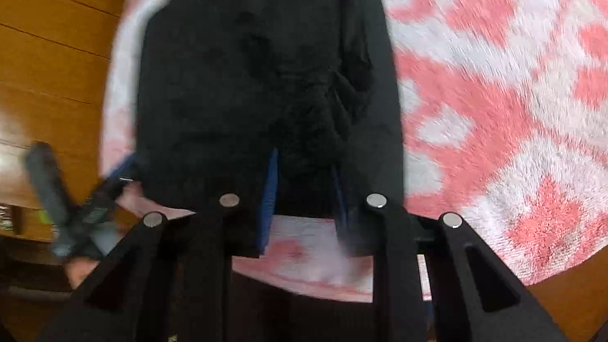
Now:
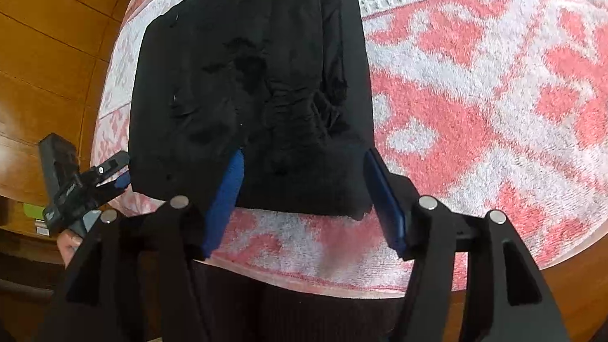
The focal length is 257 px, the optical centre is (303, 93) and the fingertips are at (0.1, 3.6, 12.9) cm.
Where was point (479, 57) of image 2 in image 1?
[512, 35]
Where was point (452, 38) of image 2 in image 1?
[482, 14]
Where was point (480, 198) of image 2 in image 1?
[521, 194]
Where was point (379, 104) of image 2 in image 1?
[406, 89]
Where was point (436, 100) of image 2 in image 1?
[470, 83]
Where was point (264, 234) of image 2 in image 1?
[283, 240]
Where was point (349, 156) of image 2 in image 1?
[377, 150]
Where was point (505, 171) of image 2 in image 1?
[546, 163]
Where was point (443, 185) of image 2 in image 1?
[480, 181]
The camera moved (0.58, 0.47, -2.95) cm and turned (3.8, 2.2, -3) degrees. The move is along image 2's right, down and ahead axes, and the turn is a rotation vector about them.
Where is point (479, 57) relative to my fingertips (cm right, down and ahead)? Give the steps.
In image 1: (512, 35)
Lens distortion: too large to triangulate
Estimated depth ≈ 18.4 cm
Right of the camera ≈ 15.3 cm
Down from the camera ≈ -3.1 cm
From the fingertips = (right, down, depth) - fingertips = (15.3, -3.1, 18.4) - (0.1, 3.6, 12.9) = (15.2, -6.7, 5.5) cm
Is that point where the fingertips would close? no
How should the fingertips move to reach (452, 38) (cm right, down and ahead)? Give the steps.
In image 1: (482, 14)
Lens distortion: too large to triangulate
Estimated depth ≈ 20.2 cm
Right of the camera ≈ 13.6 cm
Down from the camera ≈ -5.0 cm
From the fingertips = (right, down, depth) - fingertips = (13.6, -5.0, 20.2) - (0.1, 3.6, 12.9) = (13.5, -8.6, 7.3) cm
Is that point where the fingertips would close? no
